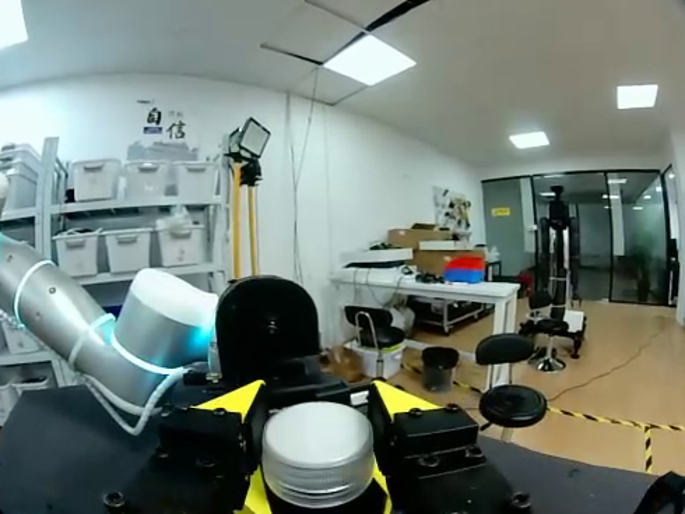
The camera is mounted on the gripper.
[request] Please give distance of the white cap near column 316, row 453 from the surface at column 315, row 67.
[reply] approx. 8.3 feet
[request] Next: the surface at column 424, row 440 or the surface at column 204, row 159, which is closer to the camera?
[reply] the surface at column 424, row 440
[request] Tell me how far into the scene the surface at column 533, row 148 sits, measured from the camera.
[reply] approx. 10.6 feet
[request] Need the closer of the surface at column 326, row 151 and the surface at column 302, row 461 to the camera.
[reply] the surface at column 302, row 461
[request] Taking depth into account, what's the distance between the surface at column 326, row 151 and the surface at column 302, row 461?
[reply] approx. 8.8 feet
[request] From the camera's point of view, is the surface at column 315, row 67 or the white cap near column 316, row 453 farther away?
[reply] the surface at column 315, row 67
